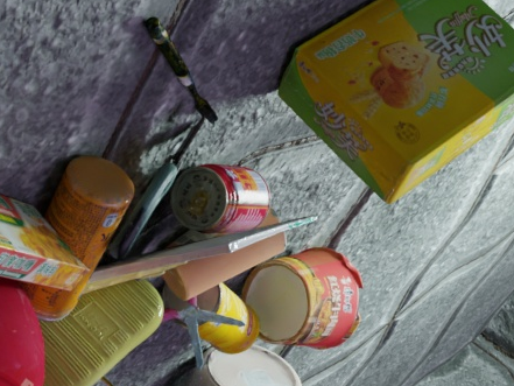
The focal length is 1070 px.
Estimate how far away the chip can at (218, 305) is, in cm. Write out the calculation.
Opposite edges: (168, 288), (244, 350)
Actual span across the line of sight ≈ 11.8 cm
Apparent span = √((244 − 168)² + (350 − 288)²) = 98 px
Depth = focal length × actual span / apparent span = 1070 × 11.8 / 98 = 128.8 cm
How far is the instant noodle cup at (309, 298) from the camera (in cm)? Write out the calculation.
Opposite edges: (240, 293), (360, 293)
Actual span across the line of sight ≈ 15.6 cm
Apparent span = 360 − 240 = 120 px
Depth = focal length × actual span / apparent span = 1070 × 15.6 / 120 = 139.1 cm
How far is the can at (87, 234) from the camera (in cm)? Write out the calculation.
Opposite edges: (114, 163), (38, 316)
Actual span across the line of sight ≈ 14.2 cm
Apparent span = √((114 − 38)² + (316 − 163)²) = 171 px
Depth = focal length × actual span / apparent span = 1070 × 14.2 / 171 = 88.9 cm
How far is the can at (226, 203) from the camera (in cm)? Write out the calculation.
Opposite edges: (170, 199), (270, 199)
Actual span across the line of sight ≈ 9.7 cm
Apparent span = 270 − 170 = 100 px
Depth = focal length × actual span / apparent span = 1070 × 9.7 / 100 = 103.8 cm
